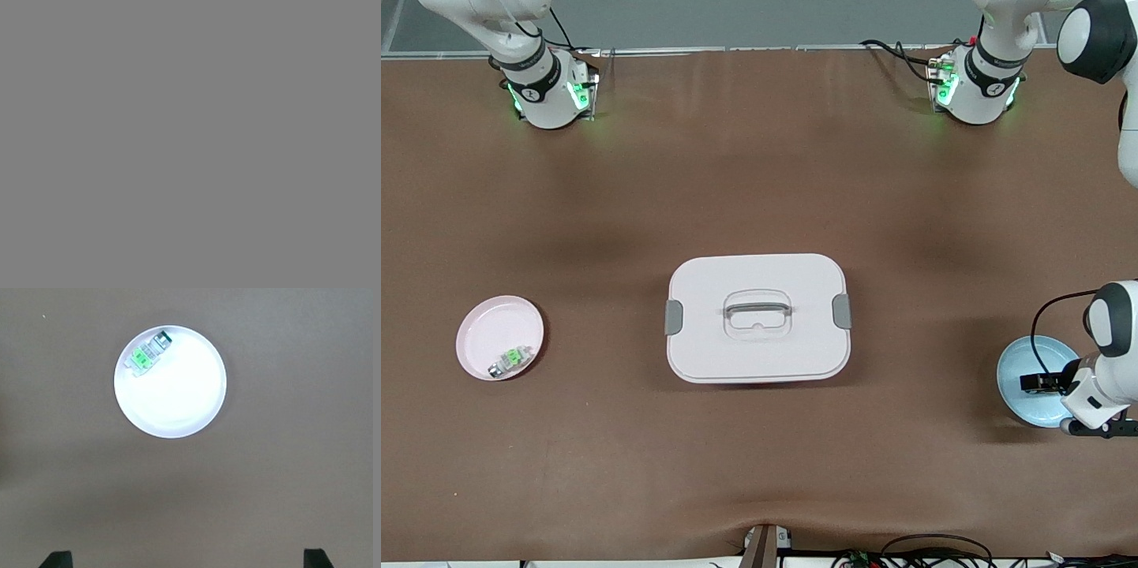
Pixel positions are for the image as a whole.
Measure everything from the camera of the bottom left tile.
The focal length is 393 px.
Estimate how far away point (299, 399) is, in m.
0.668
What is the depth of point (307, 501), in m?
0.687
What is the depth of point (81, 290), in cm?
64.5
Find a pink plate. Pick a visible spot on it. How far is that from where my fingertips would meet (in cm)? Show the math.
Where the fingertips would meet: pixel (188, 557), depth ≈ 16.4 cm
Pink plate: pixel (187, 398), depth ≈ 66.2 cm
Ahead = object depth - fingertip depth = 66.2 - 16.4 = 49.8 cm
Right of the fingertips ≈ -3.5 cm
Down from the fingertips ≈ -8.7 cm
Total distance = √(ahead² + right² + down²) = √(49.8² + (-3.5)² + (-8.7)²) = 50.7 cm
